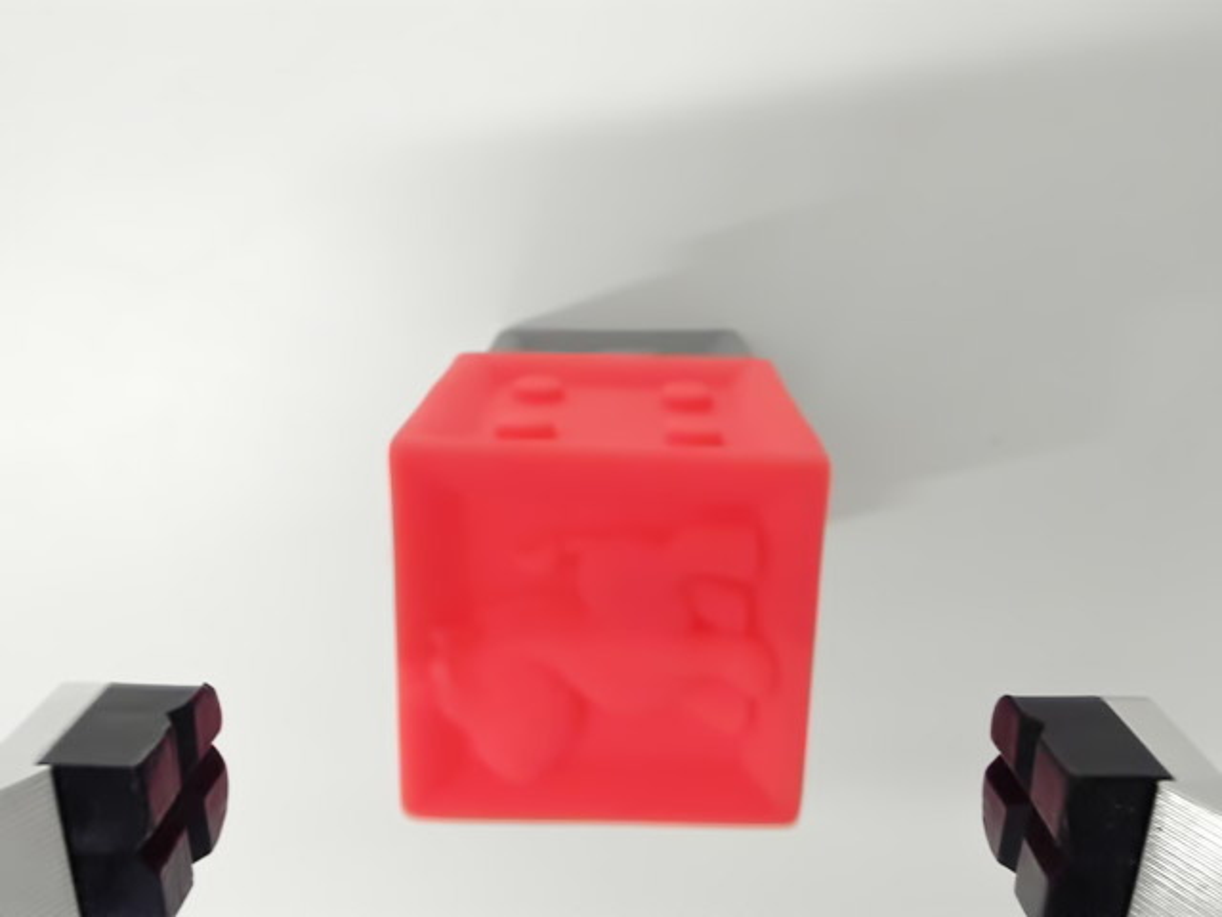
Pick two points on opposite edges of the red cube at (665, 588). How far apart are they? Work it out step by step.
Real size ~ 5.3 cm
Edges: (397, 583), (815, 591)
Apparent size = sqrt((815 - 397)**2 + (591 - 583)**2) = 418 px
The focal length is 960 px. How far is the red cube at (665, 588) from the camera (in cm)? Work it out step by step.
Distance from the camera = focal length * real size / apparent size = 960 * 5.3 / 418 = 12.2 cm
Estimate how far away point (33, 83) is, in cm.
20.7
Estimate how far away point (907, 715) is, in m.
0.249
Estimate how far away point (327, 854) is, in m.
0.263
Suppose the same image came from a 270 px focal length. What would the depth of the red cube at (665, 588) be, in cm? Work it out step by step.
Distance from the camera = focal length * real size / apparent size = 270 * 5.3 / 418 = 3.4 cm
